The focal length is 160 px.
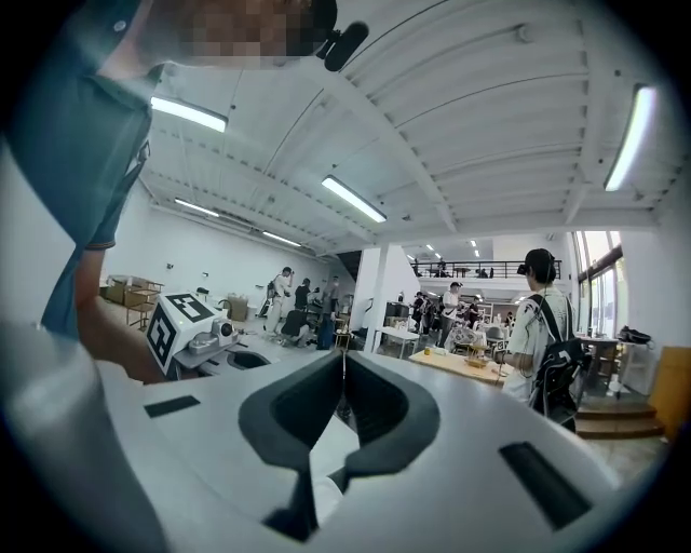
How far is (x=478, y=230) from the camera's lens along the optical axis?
221.3cm

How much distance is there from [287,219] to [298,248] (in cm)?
116.5

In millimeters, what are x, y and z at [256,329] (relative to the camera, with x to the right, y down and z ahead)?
(-2214, 1363, 3642)

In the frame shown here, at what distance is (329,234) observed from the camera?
4347 mm

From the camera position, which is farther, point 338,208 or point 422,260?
point 422,260

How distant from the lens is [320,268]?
542.3cm

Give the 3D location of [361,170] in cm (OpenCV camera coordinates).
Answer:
(19.7, -135.2, 188.8)

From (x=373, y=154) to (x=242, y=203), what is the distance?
3.162 metres

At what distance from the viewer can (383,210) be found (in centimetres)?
274.4

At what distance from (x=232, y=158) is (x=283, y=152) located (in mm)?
900

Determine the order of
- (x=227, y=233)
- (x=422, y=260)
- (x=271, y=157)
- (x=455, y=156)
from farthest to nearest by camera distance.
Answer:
1. (x=422, y=260)
2. (x=227, y=233)
3. (x=271, y=157)
4. (x=455, y=156)

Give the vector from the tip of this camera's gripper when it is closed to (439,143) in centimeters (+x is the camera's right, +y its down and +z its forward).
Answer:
(94.2, -136.5, 111.9)

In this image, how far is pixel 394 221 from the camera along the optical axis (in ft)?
10.087

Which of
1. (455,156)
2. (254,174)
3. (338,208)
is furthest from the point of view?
(338,208)

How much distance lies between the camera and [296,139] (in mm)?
1509

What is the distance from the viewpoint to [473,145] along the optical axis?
1.095 meters

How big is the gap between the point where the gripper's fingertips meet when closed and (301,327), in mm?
3420

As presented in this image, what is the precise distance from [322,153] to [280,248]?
369.2 centimetres

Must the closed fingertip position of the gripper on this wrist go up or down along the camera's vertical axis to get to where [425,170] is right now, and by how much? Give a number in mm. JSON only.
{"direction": "up", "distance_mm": 1285}

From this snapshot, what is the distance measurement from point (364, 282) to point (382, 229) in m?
1.494

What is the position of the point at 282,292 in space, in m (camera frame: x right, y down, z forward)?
(-1.505, 0.408, 3.711)

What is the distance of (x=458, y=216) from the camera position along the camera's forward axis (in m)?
2.343

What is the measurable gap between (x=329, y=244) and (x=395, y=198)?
2.661m

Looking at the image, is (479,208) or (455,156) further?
(479,208)

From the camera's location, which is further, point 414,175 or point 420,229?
point 420,229

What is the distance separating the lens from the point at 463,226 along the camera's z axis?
7.837ft

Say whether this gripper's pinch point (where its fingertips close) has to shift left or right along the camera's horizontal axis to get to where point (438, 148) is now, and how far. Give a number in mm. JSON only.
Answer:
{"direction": "right", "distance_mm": 961}
